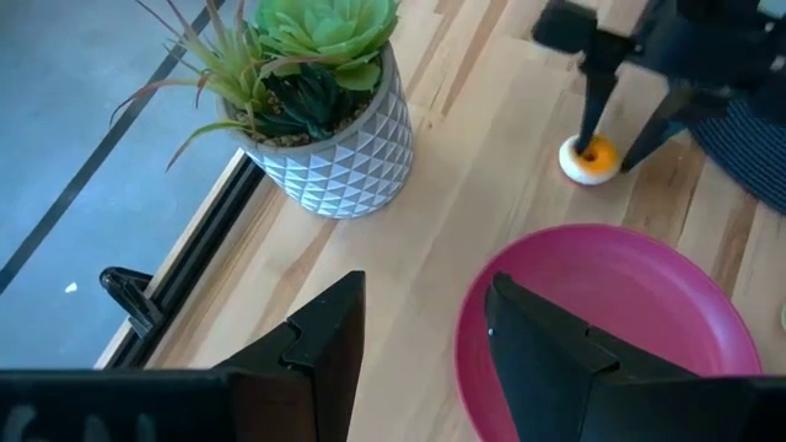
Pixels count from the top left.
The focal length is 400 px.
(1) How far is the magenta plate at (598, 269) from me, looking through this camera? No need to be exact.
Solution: 31 centimetres
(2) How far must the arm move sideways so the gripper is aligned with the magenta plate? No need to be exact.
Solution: right by 15 centimetres
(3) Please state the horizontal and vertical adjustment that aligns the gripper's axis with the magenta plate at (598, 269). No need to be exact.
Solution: right by 15 centimetres / down by 8 centimetres
